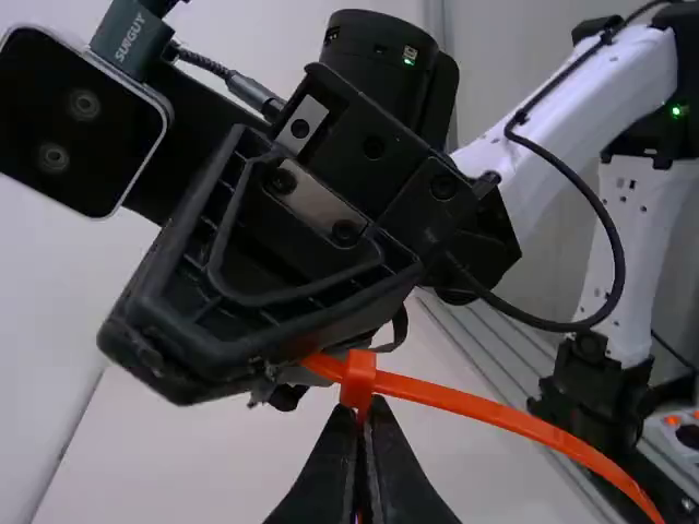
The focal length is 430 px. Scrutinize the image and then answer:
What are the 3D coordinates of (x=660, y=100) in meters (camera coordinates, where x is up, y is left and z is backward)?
(0.120, -0.219, -0.306)

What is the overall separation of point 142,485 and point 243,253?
63.4 centimetres

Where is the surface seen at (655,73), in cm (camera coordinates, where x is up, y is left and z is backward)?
(13.4, -20.6, -29.3)

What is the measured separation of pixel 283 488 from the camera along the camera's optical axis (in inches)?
21.97

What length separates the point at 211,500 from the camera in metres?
0.56

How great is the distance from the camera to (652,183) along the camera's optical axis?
1.156 ft

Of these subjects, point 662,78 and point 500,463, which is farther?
point 500,463

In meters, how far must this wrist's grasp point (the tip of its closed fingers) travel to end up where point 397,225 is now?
0.06

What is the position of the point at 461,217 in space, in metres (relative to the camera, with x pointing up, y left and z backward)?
(0.014, -0.030, -0.126)

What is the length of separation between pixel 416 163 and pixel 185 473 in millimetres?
632

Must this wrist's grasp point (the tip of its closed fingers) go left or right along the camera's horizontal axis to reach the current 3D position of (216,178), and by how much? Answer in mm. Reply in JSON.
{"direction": "left", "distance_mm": 32}

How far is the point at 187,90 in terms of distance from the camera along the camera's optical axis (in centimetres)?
14.3

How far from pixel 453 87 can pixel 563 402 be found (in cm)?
43.3

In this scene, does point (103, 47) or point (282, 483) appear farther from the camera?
point (282, 483)

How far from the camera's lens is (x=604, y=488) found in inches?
18.25

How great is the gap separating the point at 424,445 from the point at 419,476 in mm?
578

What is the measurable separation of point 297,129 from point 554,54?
2.989 ft

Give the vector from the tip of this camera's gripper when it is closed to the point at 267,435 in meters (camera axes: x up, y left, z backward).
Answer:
(-0.224, 0.141, -0.555)

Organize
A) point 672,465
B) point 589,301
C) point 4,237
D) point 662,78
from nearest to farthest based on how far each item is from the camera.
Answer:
1. point 662,78
2. point 589,301
3. point 672,465
4. point 4,237

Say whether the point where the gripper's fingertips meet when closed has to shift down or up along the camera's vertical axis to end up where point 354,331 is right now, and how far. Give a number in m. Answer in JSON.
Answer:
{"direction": "up", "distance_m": 0.019}

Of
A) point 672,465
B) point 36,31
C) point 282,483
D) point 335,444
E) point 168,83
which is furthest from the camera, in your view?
point 282,483

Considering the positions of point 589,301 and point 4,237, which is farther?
point 4,237

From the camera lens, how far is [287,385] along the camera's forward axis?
151 millimetres

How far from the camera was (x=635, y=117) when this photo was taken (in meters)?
0.30

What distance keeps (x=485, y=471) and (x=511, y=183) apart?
0.43 metres

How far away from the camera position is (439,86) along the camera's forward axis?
0.721 ft

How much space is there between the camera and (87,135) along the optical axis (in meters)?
0.13
